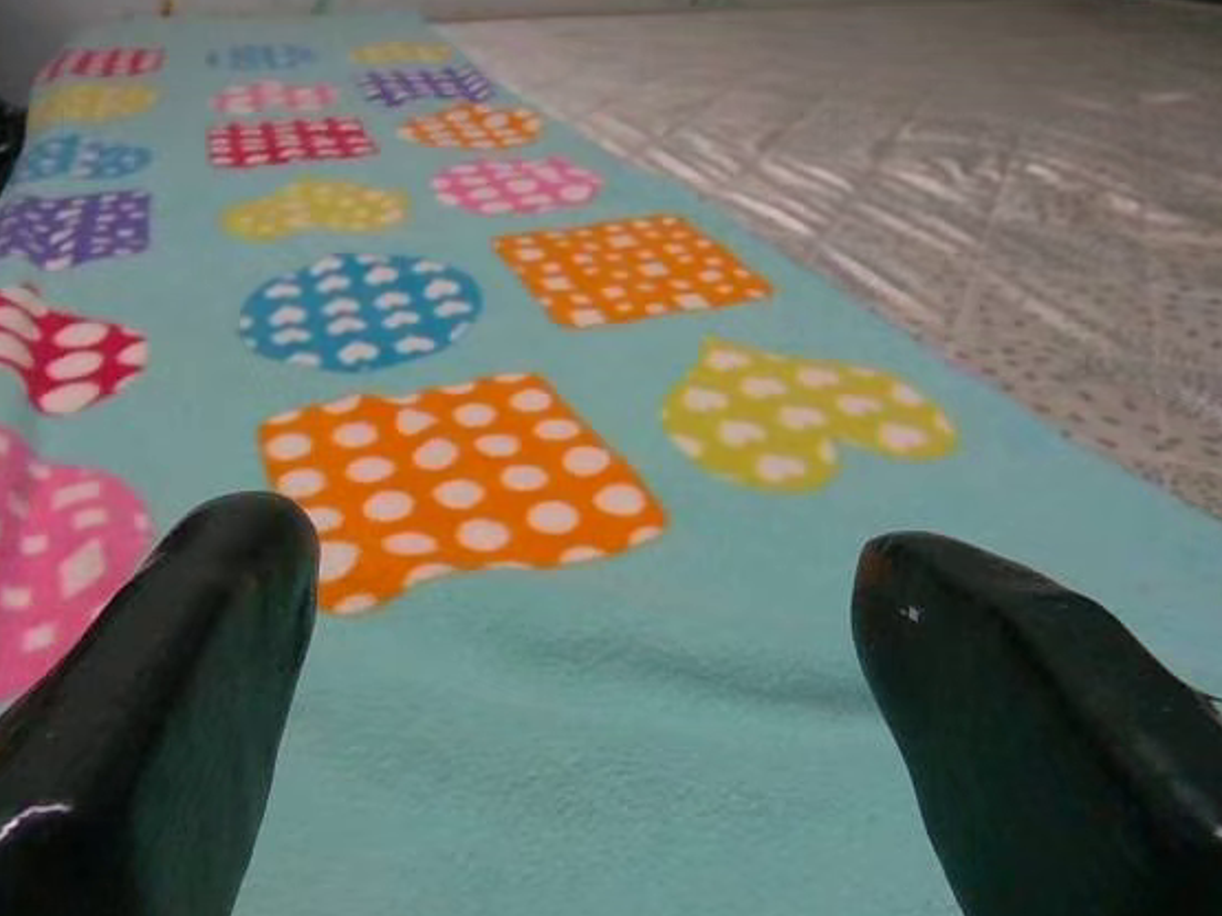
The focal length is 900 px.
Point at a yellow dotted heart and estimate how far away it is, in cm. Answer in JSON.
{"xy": [758, 417], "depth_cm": 40.5}
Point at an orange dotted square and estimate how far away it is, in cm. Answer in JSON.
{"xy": [421, 487], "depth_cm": 36.1}
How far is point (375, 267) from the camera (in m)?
0.542
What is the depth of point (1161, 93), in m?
0.963
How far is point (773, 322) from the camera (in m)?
0.484
